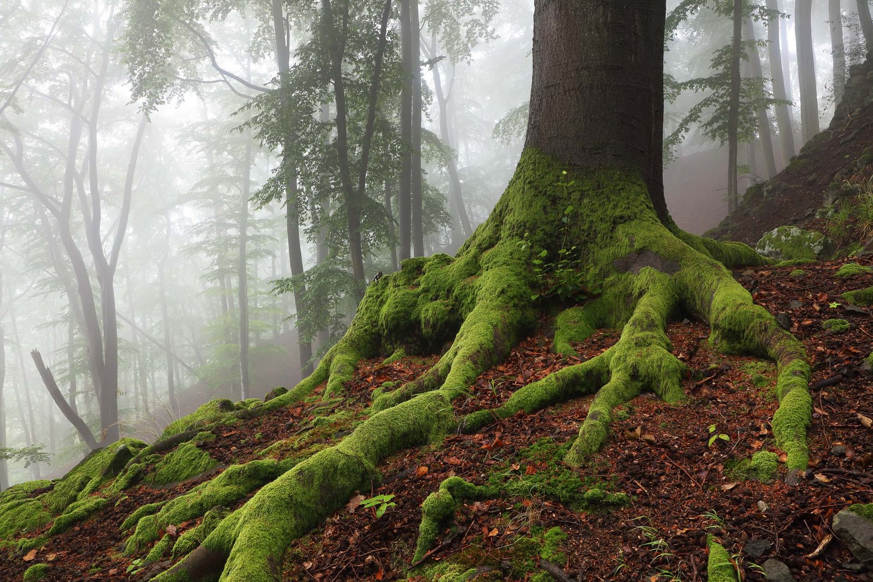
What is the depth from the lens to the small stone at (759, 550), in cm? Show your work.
Edges: (744, 553), (771, 542)
Actual span parallel to the image plane ≈ 11.1 cm
Apparent span = sqrt((771 - 744)^2 + (553 - 542)^2) = 29 px
Focal length ≈ 460 px
Distance = focal length * actual span / apparent span = 460 * 11.1 / 29 = 176.1 cm
